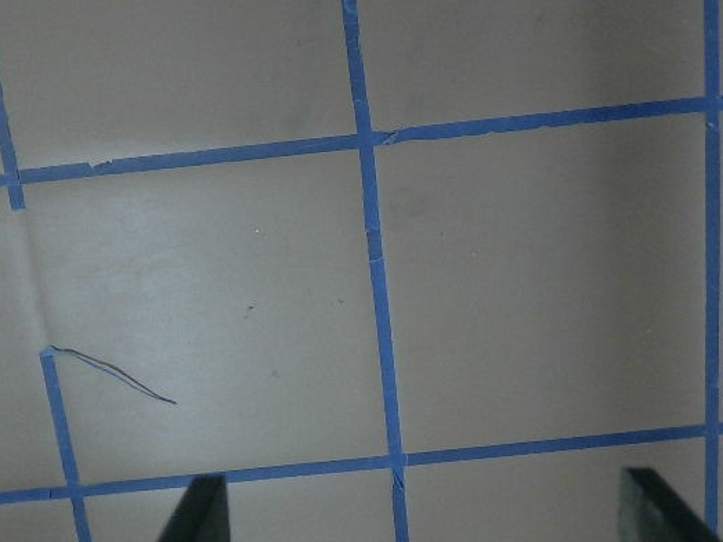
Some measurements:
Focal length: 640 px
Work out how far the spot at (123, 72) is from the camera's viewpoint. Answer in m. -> 0.431 m, roughly.
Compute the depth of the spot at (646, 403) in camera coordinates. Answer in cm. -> I'd say 47.7 cm.
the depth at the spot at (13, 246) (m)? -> It's roughly 0.458 m from the lens.
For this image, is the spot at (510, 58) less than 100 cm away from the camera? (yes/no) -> yes
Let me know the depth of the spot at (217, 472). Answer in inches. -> The camera is 19.4 in from the spot at (217, 472).
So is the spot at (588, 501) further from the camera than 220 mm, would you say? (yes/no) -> yes
